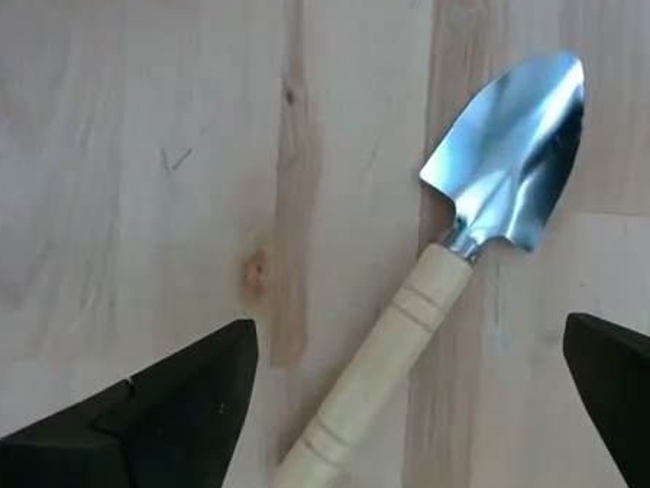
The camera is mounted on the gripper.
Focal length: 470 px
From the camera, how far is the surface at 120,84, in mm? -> About 139 millimeters.
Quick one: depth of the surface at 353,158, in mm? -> About 147 millimeters.
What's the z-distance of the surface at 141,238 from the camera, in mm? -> About 142 millimeters.
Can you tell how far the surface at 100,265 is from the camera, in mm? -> About 141 millimeters.
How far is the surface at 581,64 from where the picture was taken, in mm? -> About 152 millimeters.
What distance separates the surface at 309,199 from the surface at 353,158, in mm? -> About 19 millimeters.
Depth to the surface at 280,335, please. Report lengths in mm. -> About 148 millimeters.
